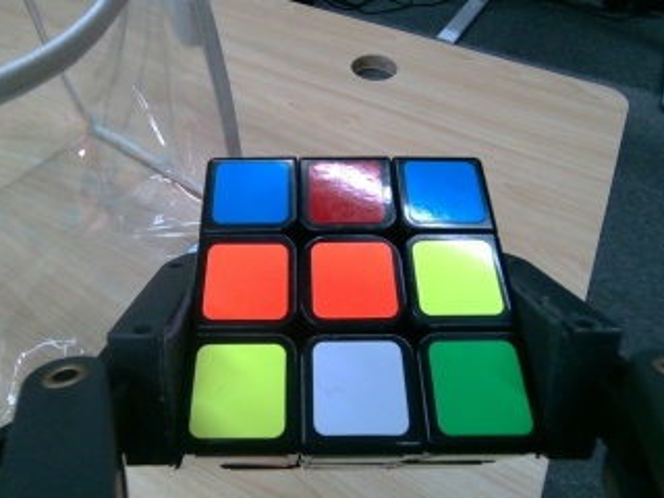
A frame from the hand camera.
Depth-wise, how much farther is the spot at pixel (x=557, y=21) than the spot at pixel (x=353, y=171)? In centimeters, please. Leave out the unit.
179.5
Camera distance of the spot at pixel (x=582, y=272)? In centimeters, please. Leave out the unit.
34.5
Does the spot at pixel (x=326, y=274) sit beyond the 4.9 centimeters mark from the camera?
Yes.
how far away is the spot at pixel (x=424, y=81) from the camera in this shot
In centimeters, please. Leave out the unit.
48.0
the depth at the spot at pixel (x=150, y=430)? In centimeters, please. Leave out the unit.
6.9
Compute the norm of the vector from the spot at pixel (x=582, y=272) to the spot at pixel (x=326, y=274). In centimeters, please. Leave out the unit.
32.0
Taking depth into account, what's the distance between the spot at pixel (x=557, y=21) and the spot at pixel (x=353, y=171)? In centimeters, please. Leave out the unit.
221.0
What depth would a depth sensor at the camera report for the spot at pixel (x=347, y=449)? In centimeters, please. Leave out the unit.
7.0
